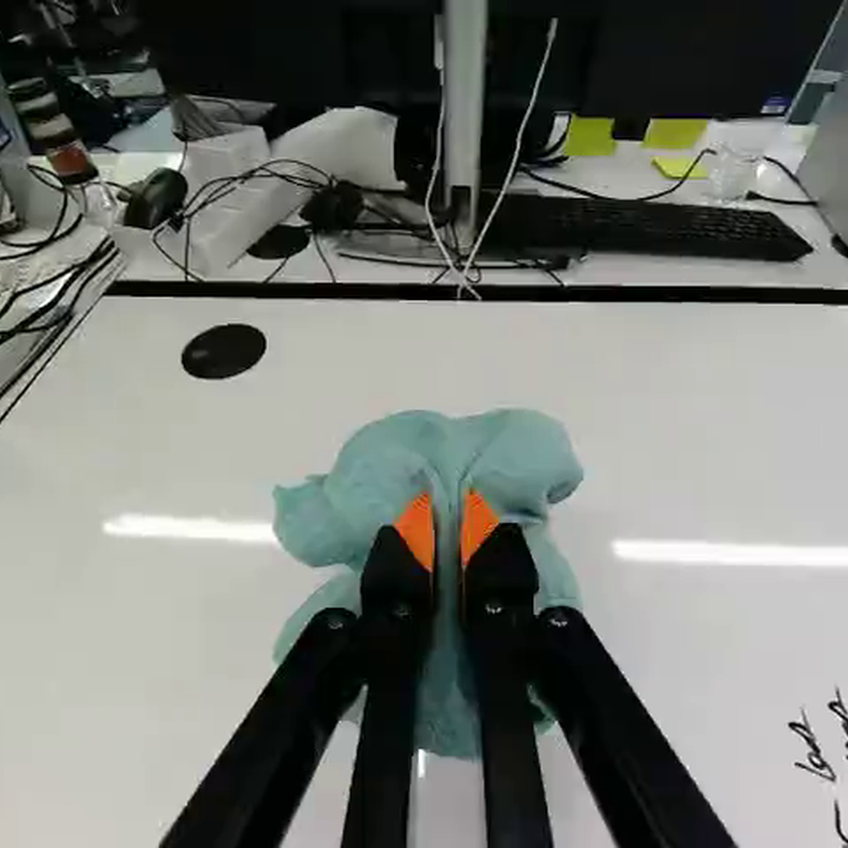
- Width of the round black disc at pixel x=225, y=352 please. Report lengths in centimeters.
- Roughly 9.2 cm.
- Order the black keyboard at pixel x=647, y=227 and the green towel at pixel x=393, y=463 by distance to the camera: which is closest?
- The green towel, it seems.
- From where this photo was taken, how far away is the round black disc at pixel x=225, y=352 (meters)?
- Depth: 0.463 m.
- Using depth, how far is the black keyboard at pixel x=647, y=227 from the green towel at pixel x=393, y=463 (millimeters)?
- roughly 548 mm
